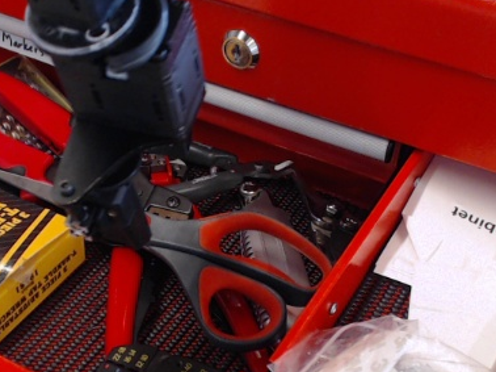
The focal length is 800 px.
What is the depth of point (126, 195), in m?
0.31
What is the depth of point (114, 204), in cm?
30.5
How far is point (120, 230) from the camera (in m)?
0.32
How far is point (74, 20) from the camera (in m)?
0.26
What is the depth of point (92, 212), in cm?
30.8
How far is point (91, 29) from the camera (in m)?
0.26
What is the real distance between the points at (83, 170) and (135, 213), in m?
0.03
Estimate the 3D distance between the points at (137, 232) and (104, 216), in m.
0.02
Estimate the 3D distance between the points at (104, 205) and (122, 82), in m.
0.05
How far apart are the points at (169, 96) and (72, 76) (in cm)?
3.6
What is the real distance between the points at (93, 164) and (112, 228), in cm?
3.0
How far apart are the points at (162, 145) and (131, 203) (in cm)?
2.7
